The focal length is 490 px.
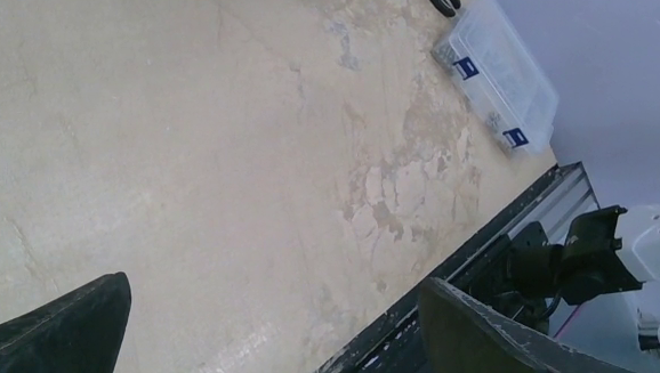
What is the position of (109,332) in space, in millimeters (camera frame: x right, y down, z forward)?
(-59, 39, 126)

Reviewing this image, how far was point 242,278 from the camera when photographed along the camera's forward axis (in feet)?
1.314

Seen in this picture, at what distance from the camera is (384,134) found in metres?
0.551

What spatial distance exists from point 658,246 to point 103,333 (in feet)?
1.676

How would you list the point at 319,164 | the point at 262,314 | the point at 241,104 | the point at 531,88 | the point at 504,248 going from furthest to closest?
the point at 531,88
the point at 504,248
the point at 319,164
the point at 241,104
the point at 262,314

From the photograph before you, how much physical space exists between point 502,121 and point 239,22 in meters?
0.378

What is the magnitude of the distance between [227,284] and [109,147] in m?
0.140

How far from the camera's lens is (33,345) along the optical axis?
0.089 metres

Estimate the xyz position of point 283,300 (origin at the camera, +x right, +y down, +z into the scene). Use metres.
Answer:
(-0.041, 0.099, 0.422)

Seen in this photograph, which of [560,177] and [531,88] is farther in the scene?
[560,177]

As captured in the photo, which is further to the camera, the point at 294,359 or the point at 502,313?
the point at 502,313

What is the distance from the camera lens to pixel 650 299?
2.693 feet

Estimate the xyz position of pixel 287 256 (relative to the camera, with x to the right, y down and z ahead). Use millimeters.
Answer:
(-39, 62, 434)

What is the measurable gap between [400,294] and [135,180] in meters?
0.290

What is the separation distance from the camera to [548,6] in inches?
30.53

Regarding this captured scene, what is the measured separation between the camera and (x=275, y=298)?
0.417 m

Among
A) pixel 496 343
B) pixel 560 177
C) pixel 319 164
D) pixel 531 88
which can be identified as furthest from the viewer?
pixel 560 177

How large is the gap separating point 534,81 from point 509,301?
316mm

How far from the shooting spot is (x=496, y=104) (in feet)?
2.152

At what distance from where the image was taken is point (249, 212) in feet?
1.376

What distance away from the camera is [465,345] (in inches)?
4.29

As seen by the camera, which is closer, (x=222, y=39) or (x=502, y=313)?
(x=222, y=39)

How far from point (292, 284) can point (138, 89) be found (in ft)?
0.680
